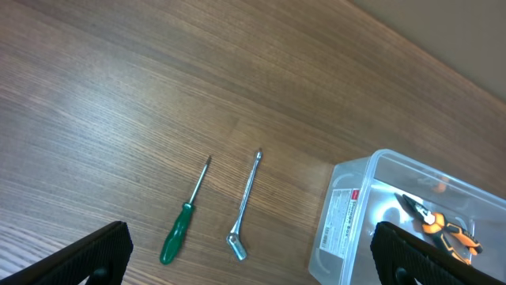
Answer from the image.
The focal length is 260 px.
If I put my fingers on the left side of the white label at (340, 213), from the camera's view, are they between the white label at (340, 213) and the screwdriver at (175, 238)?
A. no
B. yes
B.
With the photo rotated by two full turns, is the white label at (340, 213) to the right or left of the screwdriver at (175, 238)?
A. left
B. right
B.
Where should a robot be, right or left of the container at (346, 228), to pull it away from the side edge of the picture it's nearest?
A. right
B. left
B.
